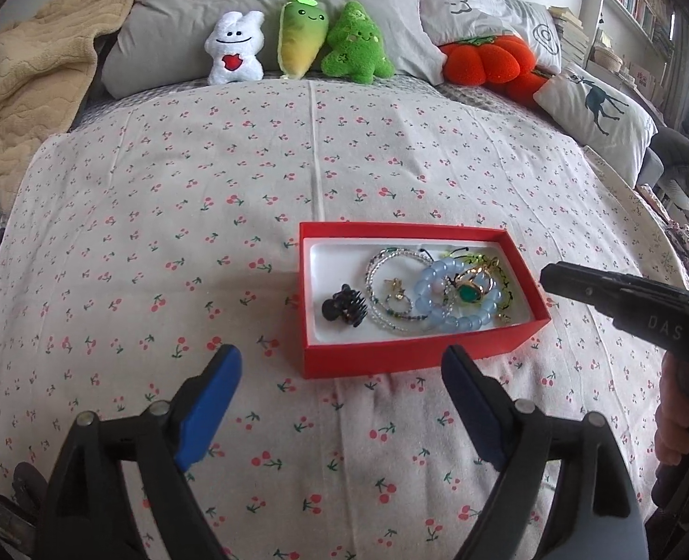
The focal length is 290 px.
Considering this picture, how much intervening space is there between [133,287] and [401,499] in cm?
26.1

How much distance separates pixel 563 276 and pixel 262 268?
8.60 inches

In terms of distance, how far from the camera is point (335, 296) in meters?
0.17

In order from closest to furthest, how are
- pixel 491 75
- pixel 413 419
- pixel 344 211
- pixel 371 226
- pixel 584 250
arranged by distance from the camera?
1. pixel 413 419
2. pixel 371 226
3. pixel 344 211
4. pixel 584 250
5. pixel 491 75

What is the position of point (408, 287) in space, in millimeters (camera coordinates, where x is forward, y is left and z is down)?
(199, -45, 5)

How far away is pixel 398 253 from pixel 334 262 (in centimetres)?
4.8

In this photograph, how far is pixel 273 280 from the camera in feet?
0.73

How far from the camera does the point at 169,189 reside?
265 millimetres

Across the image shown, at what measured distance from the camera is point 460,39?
0.60m

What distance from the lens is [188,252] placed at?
0.23 m

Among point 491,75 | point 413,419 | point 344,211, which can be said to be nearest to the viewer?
point 413,419

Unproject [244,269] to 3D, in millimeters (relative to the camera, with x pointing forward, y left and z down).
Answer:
(223, 81, -8)

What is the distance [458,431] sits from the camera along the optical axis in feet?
0.57

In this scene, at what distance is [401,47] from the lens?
1.733 ft

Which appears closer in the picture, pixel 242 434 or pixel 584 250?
pixel 242 434

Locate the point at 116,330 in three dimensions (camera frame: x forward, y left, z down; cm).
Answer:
(17.4, 18.2, 4.2)

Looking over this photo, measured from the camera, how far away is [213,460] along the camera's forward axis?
14.0cm

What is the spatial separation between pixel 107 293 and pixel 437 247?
28.7cm

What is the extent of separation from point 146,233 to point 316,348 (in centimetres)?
21.9

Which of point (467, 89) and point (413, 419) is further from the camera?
point (467, 89)

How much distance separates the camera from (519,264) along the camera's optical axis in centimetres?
20.6

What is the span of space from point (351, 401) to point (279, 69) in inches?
24.06
